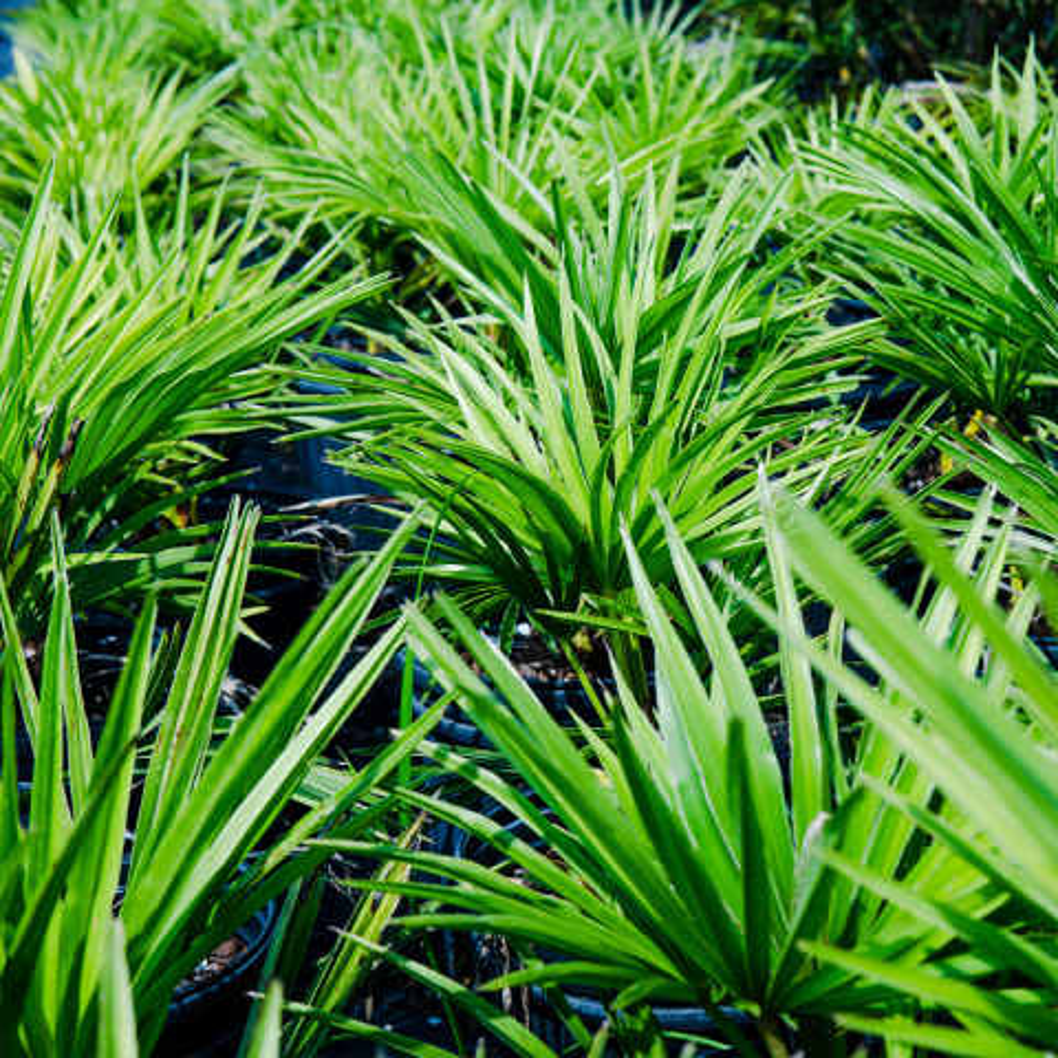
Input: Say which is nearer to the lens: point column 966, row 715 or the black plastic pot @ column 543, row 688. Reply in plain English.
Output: Should be point column 966, row 715.
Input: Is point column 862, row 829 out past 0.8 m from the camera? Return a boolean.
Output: True
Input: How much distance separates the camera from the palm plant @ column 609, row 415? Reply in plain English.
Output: The depth is 1.83 m.
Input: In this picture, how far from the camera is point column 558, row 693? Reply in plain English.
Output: Roughly 1.89 m.
